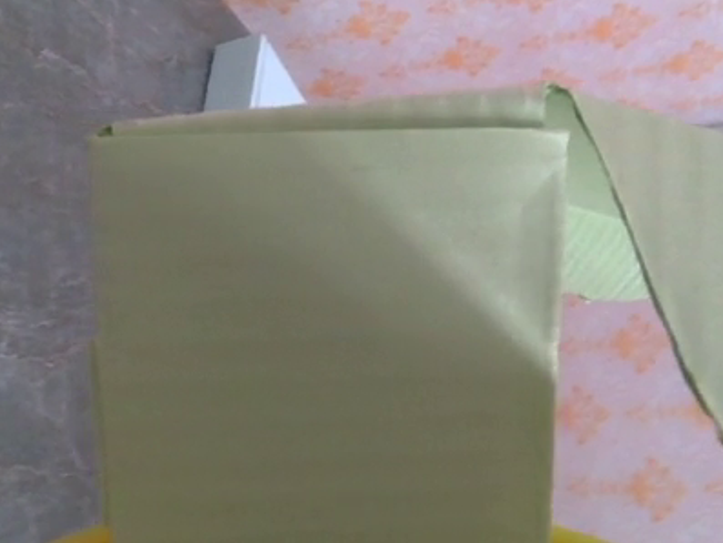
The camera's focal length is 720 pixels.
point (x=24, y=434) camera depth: 32 cm
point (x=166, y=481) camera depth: 6 cm
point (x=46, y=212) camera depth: 35 cm
